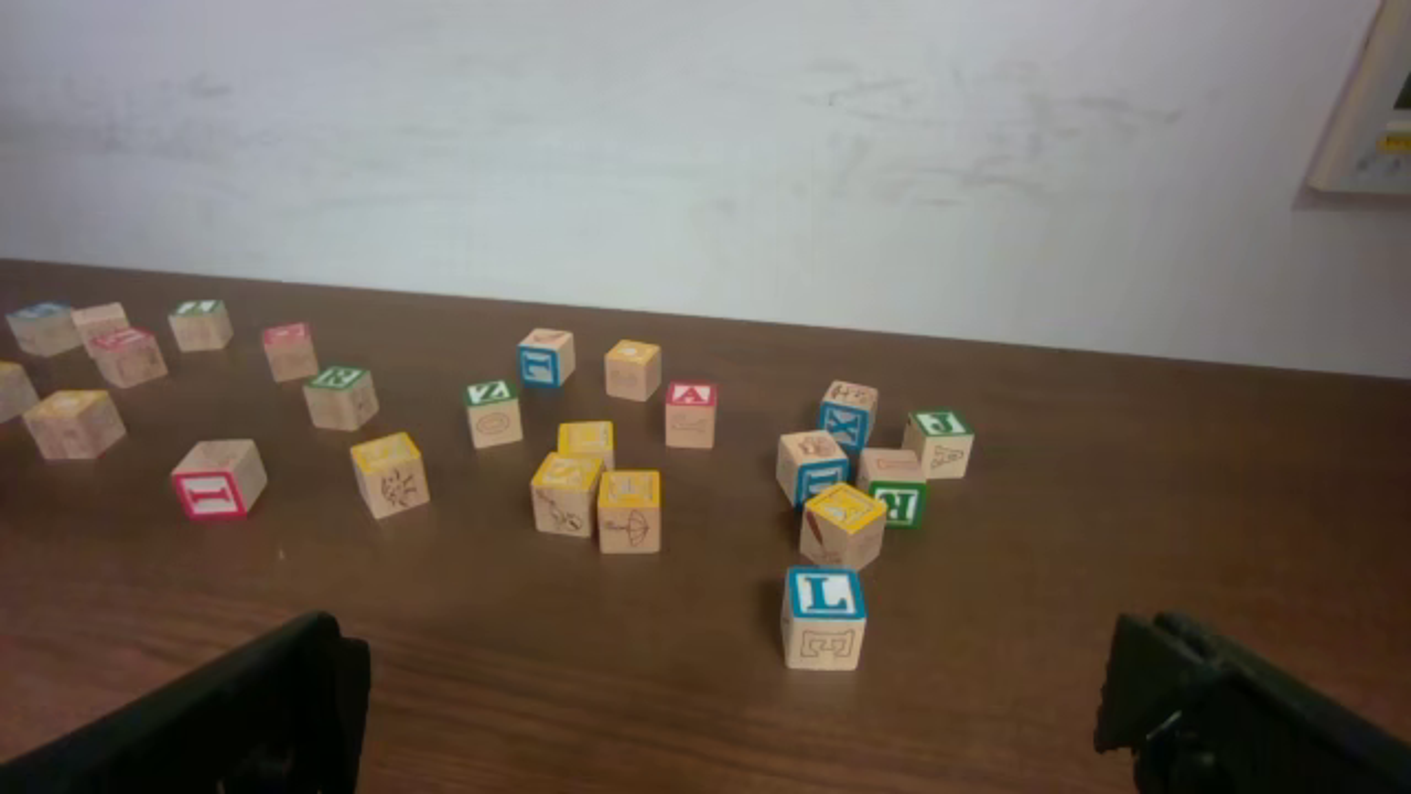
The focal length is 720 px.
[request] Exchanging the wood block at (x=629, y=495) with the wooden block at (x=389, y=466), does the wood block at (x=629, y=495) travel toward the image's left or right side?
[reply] Left.
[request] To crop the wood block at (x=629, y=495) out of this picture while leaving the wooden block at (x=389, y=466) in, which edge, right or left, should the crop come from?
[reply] Right.
